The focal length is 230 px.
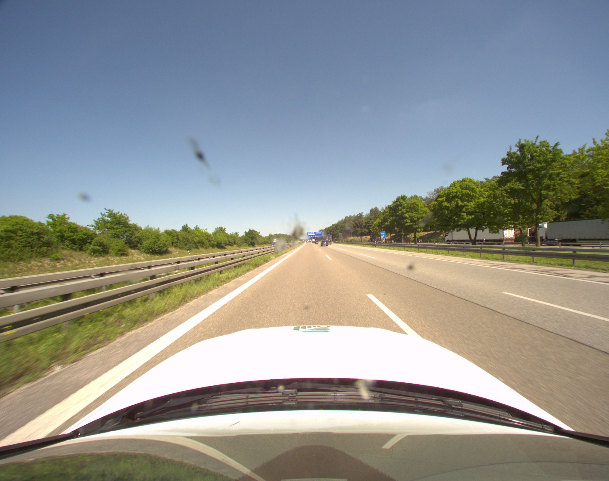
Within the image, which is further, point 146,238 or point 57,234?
point 146,238

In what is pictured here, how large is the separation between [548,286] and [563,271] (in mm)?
4611

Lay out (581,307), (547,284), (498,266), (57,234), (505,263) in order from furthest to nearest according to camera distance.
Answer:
(57,234)
(505,263)
(498,266)
(547,284)
(581,307)

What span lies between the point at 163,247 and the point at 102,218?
35.8 ft

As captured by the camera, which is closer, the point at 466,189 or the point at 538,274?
the point at 538,274

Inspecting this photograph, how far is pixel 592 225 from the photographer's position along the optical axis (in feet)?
106

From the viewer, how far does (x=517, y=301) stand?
5.29 m

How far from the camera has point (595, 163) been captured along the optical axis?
55.0 feet

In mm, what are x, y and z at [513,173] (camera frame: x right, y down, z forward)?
(23729, -7539, 26470)

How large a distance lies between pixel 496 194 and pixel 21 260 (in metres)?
52.9

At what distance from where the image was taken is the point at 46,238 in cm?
2735

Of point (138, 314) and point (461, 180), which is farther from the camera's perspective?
point (461, 180)

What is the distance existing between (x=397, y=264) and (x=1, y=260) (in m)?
37.5

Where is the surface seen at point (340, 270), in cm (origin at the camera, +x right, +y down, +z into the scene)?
(157, 153, 1124)

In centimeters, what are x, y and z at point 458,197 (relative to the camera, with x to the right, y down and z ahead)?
(2137, -590, 3247)

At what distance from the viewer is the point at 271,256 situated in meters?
19.3

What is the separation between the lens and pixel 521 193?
86.2 feet

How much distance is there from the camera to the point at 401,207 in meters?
49.5

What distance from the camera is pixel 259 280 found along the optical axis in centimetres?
876

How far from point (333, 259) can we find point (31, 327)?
15.9 metres

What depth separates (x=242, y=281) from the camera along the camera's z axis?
8715mm

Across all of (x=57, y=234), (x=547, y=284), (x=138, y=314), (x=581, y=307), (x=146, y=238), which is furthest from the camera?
(x=146, y=238)

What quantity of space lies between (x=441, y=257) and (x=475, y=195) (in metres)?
20.2
